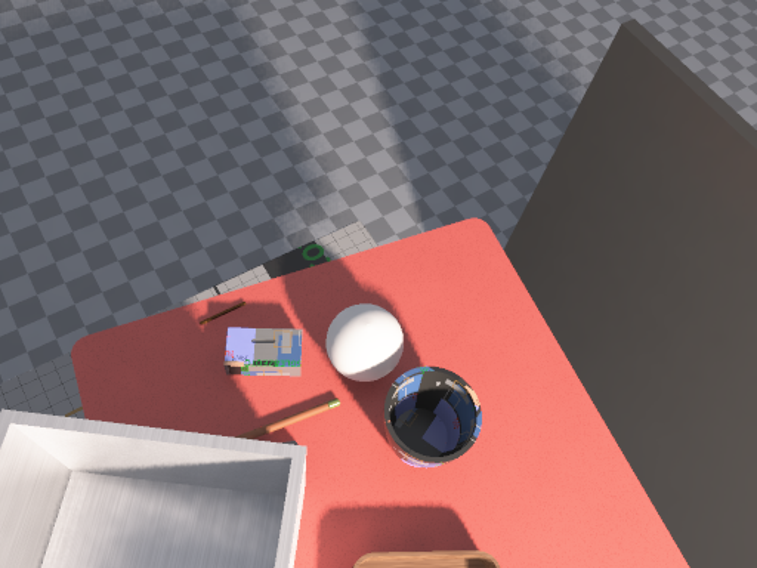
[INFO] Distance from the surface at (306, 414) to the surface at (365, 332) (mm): 97
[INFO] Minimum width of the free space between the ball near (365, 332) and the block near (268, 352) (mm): 24
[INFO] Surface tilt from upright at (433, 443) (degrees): 90
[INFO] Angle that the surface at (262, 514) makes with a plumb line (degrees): 90
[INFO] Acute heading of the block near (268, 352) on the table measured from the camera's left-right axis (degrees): 1
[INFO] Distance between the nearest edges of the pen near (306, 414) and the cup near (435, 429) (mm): 47
